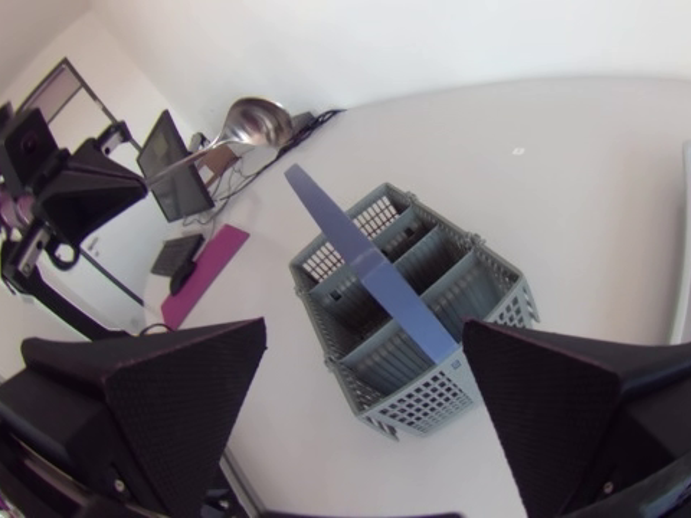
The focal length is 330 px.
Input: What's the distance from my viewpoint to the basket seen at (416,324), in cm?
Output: Approx. 17.1 centimetres
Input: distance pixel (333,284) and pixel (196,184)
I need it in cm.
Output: Approx. 86.3 centimetres
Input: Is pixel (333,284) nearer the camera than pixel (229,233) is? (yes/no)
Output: Yes
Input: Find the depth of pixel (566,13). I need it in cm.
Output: Approx. 37.2 centimetres
